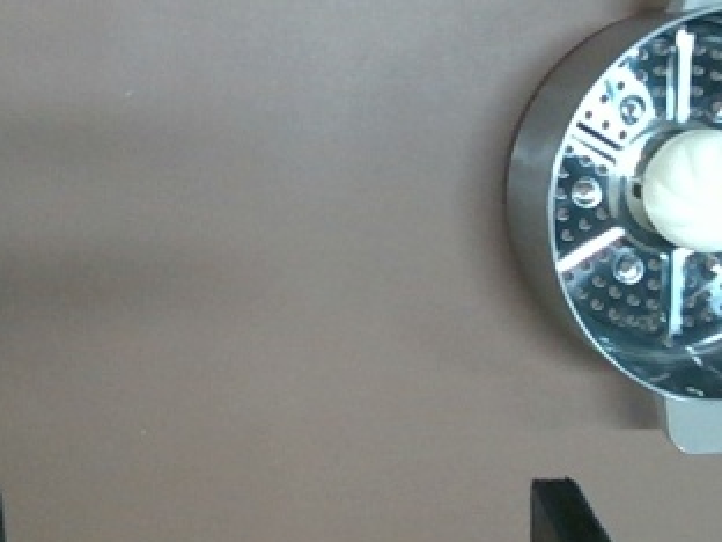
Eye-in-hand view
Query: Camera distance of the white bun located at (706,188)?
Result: About 55.8 cm.
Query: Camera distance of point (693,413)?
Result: About 56.1 cm.
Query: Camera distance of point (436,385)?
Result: About 60.5 cm.
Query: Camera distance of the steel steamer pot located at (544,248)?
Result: About 52.1 cm.
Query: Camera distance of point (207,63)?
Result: About 53.3 cm.
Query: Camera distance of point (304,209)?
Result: About 56.3 cm.
